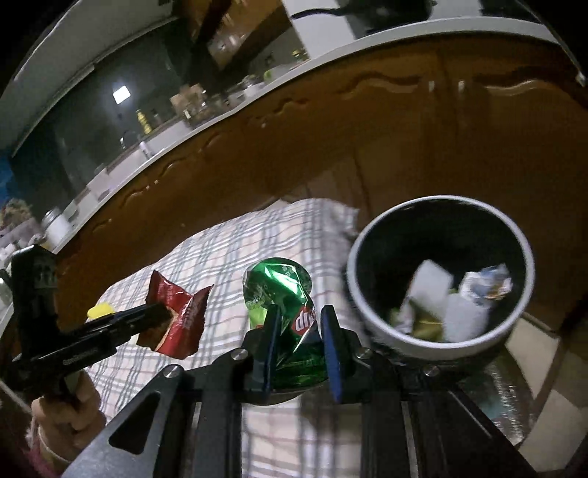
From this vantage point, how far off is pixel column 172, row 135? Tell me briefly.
Pixel column 172, row 135 is at a depth of 1.472 m.
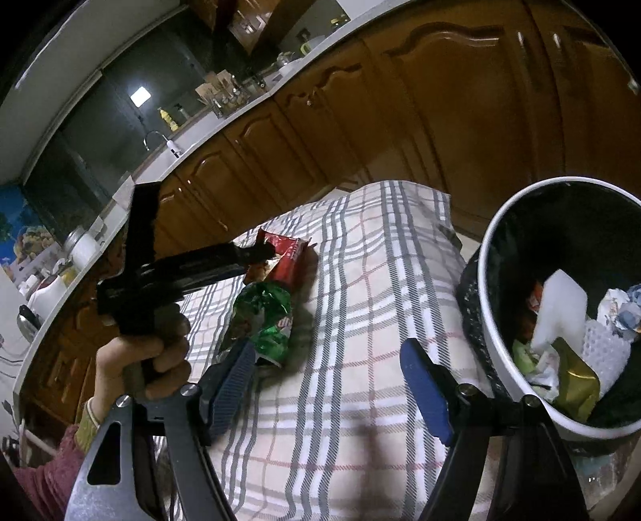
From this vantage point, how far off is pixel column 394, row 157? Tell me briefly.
Pixel column 394, row 157 is at a depth of 0.792 m.
